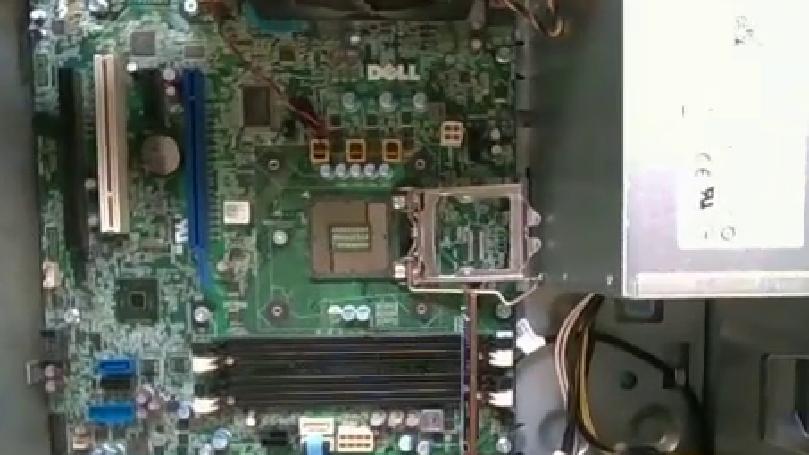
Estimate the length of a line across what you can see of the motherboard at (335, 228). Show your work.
True size ≈ 24.3 cm
Opposite edges: (41, 228), (524, 228)
Size in pixels = 524 - 41 = 483 px
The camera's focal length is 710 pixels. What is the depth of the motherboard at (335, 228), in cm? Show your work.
Distance = focal length * true size / size in pixels = 710 * 24.3 / 483 = 35.7 cm
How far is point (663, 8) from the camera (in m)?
0.22
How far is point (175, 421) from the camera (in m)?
0.37
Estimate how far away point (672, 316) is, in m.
0.39
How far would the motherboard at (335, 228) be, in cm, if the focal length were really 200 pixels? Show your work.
Distance = focal length * true size / size in pixels = 200 * 24.3 / 483 = 10.1 cm
